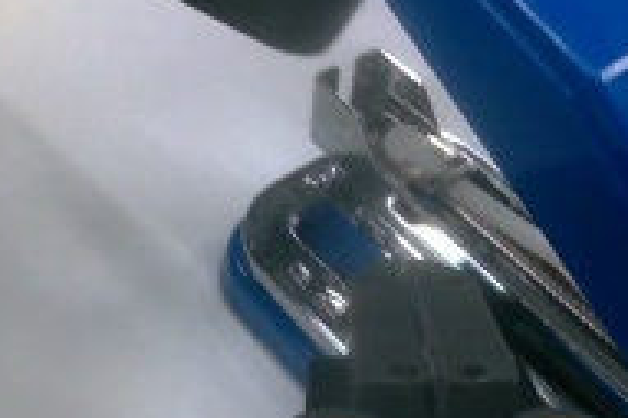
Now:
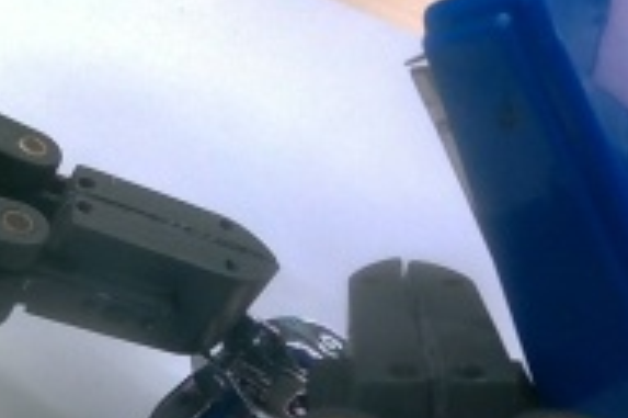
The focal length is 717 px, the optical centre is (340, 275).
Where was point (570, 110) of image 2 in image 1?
moved
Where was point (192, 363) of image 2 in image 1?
[301, 167]
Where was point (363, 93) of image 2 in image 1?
out of view
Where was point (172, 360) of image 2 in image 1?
[280, 163]
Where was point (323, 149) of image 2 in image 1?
out of view
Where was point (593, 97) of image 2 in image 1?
moved
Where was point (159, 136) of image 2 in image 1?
out of view
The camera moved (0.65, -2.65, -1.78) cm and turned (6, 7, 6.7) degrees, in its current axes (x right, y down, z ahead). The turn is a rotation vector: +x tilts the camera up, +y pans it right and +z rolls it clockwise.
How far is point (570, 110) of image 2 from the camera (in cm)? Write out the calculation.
Match in image 1: it moved, so can't triangulate
Depth by eye ≈ 7.3 cm
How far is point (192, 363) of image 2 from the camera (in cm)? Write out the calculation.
Match in image 1: (301, 167)
Lens distortion: small
Without the rotation = (301, 167) rotated by (-6, -7, -6.7) degrees = (205, 252)
Parallax in y = 252 - 363 = -111 px
Pixels from centre = 252 - 275 = -23 px
Depth = (focal length * move down - pixels from centre * move ahead) / parallax = (717 * (-2.65) - (-23) * (-1.78)) / (-111) = (-1900.05 - 40.94) / (-111) = -1940.99 / (-111) = 17.5 cm
